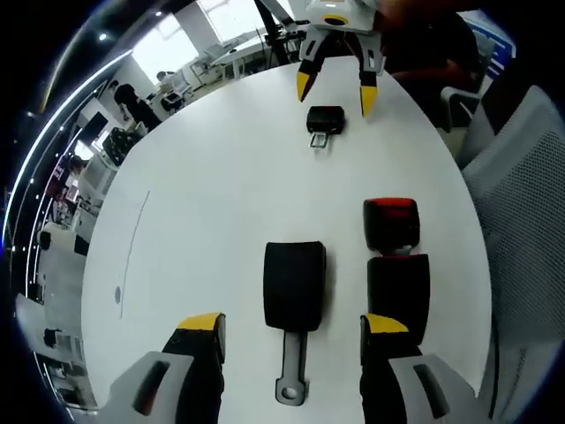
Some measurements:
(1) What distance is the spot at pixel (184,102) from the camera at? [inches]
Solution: 102.6 in
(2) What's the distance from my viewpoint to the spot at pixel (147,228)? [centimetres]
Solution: 28.8 cm
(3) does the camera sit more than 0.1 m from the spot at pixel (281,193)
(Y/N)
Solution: Y
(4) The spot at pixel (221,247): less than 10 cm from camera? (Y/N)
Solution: N
